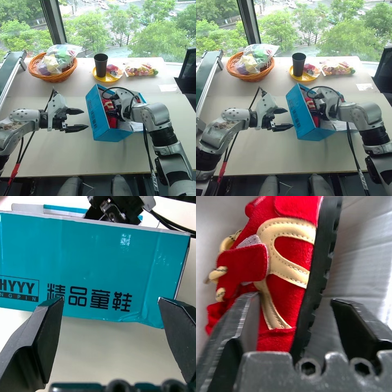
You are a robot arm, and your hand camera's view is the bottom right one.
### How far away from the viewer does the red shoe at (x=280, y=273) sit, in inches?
About 3.8 inches.

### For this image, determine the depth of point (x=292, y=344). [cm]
Point (x=292, y=344) sits about 9.9 centimetres away.

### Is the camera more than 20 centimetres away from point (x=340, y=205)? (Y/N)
N

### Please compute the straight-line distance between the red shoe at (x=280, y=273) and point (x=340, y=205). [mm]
It comes to 55 millimetres.

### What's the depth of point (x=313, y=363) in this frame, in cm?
The depth is 6.0 centimetres.

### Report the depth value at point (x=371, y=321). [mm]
Around 72 millimetres.

